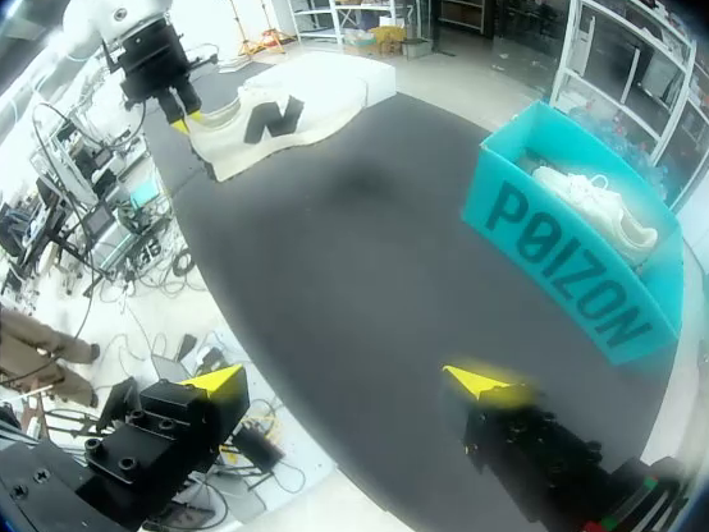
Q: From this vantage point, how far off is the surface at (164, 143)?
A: About 0.772 metres.
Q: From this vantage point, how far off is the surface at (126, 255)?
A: About 1.473 metres.
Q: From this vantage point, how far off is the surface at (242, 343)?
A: About 0.380 metres.
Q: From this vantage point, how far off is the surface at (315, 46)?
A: About 3.166 metres.
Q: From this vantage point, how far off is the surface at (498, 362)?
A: About 0.323 metres.
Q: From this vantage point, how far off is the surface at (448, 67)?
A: About 2.442 metres.
